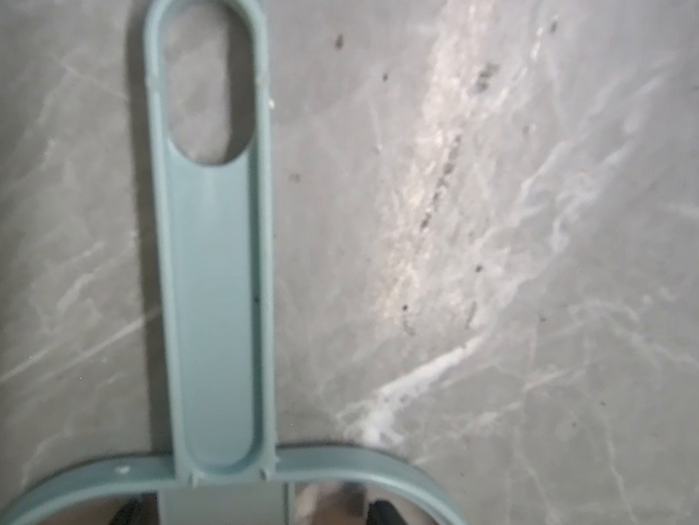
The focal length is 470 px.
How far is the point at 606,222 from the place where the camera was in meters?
0.098

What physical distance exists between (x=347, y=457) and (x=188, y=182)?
0.187 ft

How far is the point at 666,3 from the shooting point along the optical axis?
0.292ft

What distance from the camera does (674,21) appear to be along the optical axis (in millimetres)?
90

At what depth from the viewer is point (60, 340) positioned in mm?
76

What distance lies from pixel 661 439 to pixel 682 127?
6.1 centimetres

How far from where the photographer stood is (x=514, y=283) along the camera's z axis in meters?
0.096

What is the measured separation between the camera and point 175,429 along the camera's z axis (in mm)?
81

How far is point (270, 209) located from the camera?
0.254 ft

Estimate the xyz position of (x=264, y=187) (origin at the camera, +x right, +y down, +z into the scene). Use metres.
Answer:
(-0.015, -0.012, 0.076)

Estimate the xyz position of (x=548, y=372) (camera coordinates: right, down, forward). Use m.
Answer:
(0.038, 0.021, 0.104)

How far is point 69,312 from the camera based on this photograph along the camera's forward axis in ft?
0.248

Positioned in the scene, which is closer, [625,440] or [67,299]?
[67,299]

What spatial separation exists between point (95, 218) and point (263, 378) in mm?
39

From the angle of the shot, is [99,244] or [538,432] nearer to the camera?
[99,244]

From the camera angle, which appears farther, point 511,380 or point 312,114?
point 511,380

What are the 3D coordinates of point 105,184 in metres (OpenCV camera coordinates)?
(-0.041, -0.012, 0.072)

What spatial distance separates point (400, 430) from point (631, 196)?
0.059 m

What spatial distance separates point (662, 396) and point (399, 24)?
0.090 meters

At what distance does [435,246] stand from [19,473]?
9.0 centimetres

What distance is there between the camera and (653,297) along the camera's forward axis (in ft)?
0.344
